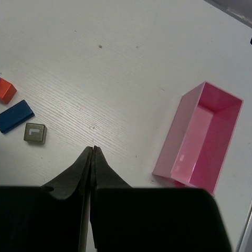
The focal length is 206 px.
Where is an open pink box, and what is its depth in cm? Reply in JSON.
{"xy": [199, 136], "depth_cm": 38.8}
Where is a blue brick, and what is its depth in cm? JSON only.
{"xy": [13, 116], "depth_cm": 33.7}
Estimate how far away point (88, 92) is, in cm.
37.5
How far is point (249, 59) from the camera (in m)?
0.436
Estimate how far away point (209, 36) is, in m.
0.431
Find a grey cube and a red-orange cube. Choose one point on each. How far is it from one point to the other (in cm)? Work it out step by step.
Grey cube: pixel (34, 133), depth: about 32.3 cm
Red-orange cube: pixel (2, 90), depth: about 32.6 cm
Offset in the image plane: about 8.5 cm
Depth offset = 32.6 - 32.3 = 0.3 cm
Total distance = sqrt(offset in the image plane^2 + depth offset^2) = sqrt(8.5^2 + 0.3^2) = 8.5 cm
